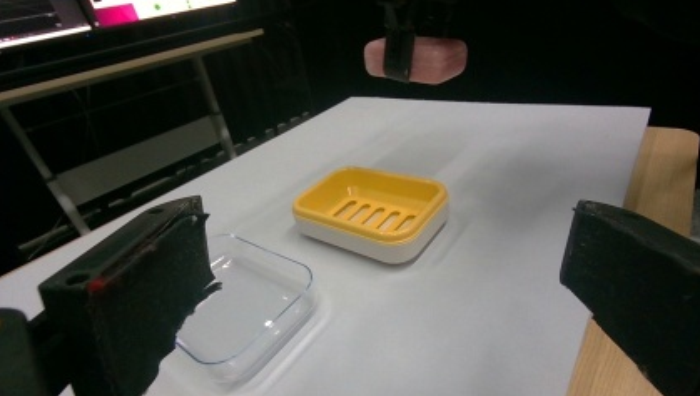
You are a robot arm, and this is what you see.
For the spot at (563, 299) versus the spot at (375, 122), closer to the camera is the spot at (563, 299).
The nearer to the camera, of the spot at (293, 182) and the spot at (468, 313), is the spot at (468, 313).
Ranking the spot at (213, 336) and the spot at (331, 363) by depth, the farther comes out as the spot at (213, 336).
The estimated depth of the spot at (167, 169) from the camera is 85.0 inches.
